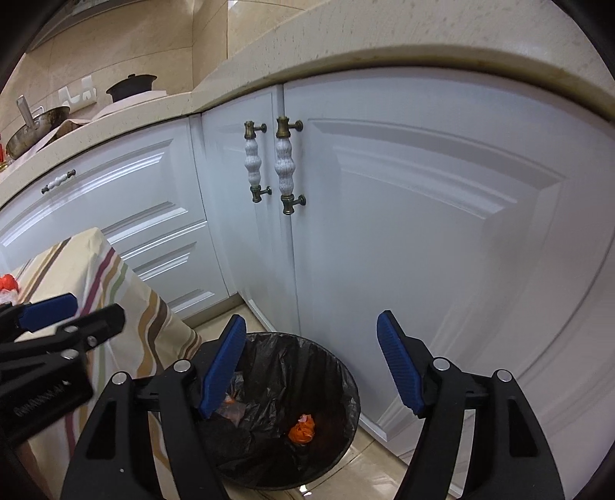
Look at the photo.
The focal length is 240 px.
estimated 3D distance, point (424, 284) to point (486, 238)	7.5 cm
farther from camera (point (486, 238) vs point (200, 367))	point (486, 238)
distance camera to point (501, 330)	13.9 cm
